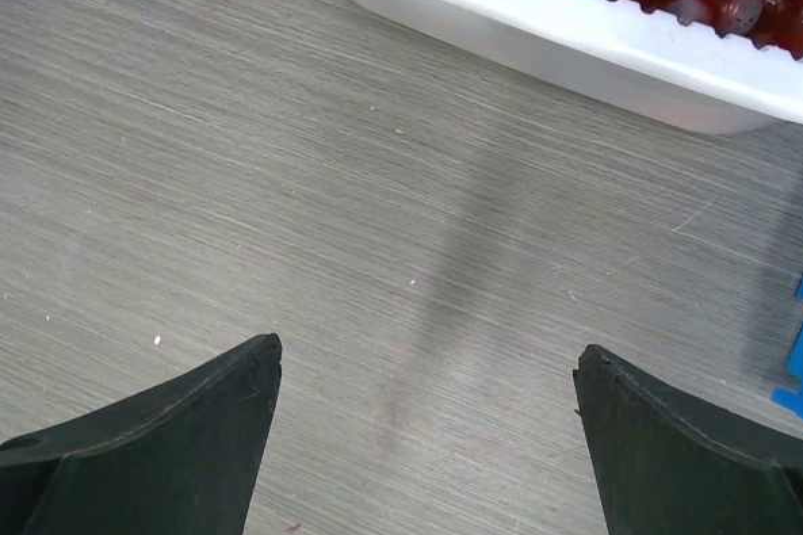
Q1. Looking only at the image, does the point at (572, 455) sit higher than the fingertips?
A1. No.

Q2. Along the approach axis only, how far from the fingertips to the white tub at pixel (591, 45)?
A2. Something like 3.1 inches.

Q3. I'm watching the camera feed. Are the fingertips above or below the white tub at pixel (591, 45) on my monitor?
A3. The fingertips appear below the white tub at pixel (591, 45) in the frame.

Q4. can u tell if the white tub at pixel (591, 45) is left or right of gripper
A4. Confirmed: right.

